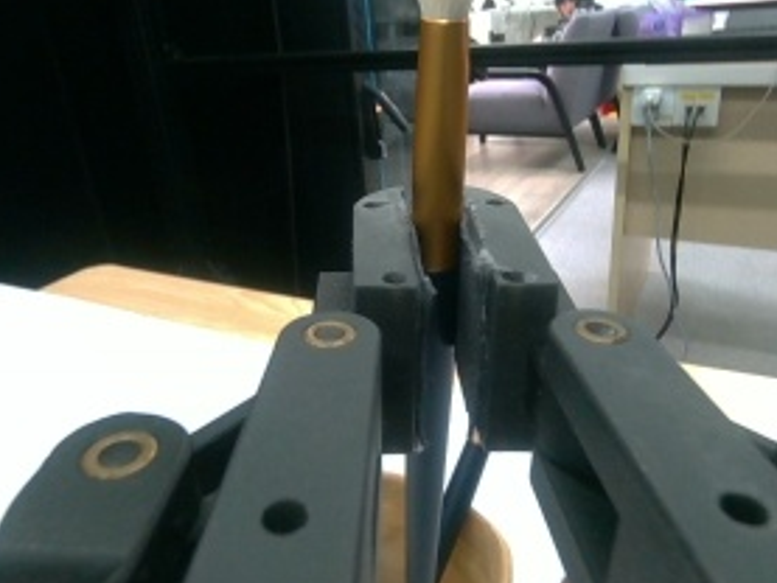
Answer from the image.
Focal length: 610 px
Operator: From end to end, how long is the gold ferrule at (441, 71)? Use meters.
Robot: 0.041 m
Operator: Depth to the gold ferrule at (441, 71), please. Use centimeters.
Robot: 9.8 cm
